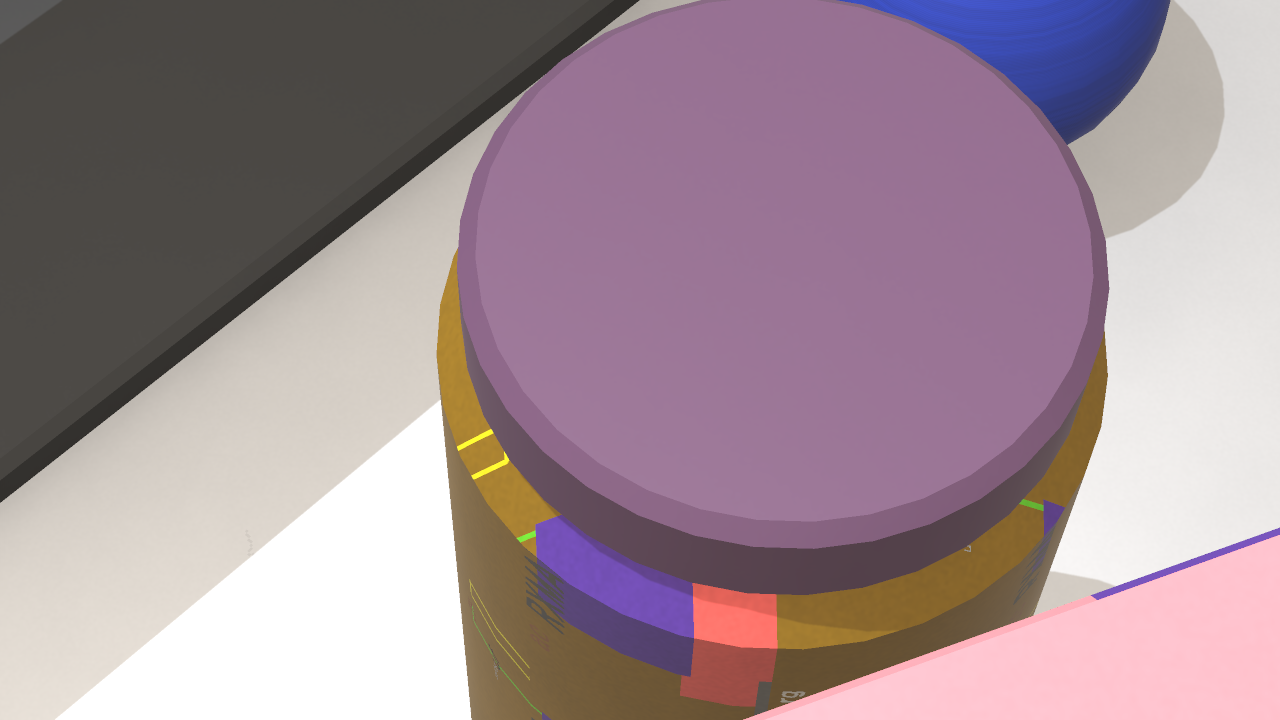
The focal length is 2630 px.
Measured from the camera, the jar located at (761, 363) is 27 centimetres away.
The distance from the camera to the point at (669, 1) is 48 centimetres.
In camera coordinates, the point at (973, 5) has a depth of 41 centimetres.
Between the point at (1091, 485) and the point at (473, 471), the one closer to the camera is the point at (473, 471).
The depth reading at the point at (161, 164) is 45 centimetres.
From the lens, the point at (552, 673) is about 30 centimetres away.
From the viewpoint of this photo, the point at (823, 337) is 27 centimetres away.
